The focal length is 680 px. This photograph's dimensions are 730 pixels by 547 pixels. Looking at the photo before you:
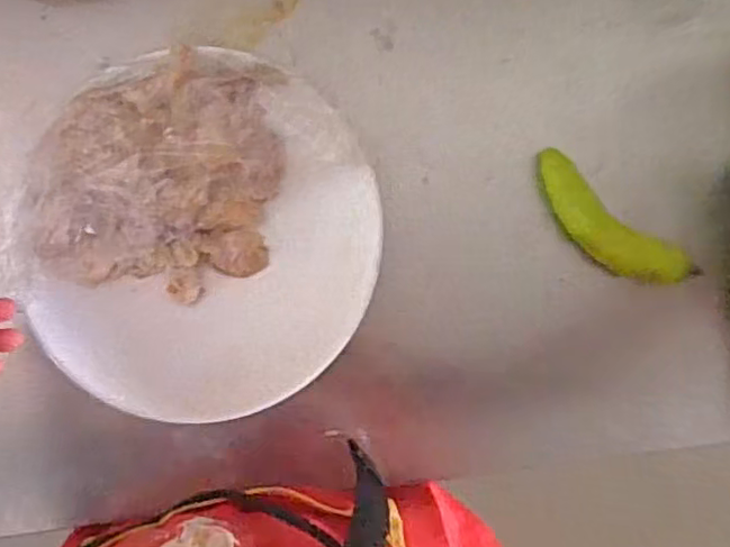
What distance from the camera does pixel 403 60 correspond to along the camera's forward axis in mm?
519

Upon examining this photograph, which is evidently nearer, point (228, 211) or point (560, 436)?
point (228, 211)

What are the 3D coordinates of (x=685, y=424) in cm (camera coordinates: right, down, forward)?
(22.0, 10.1, 53.5)

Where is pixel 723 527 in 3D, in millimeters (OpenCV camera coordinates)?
(234, 164, 522)

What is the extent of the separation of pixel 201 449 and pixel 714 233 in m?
0.399

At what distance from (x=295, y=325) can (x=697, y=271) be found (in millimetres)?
287

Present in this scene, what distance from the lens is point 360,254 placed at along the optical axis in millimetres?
498

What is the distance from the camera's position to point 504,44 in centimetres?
52.6

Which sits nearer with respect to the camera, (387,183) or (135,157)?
(135,157)

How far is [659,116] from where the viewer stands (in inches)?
20.99

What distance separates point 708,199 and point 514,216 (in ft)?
0.440

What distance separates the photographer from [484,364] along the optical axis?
0.547m

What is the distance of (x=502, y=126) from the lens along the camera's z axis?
524mm

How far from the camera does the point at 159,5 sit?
0.505 m

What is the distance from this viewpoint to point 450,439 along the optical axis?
21.41 inches

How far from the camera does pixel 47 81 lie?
0.499m

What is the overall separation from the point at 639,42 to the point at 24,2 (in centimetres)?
47.7

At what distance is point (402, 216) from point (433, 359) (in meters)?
0.112

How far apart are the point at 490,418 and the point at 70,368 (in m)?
0.311

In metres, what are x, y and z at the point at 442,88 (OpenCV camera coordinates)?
(0.058, -0.144, 0.522)
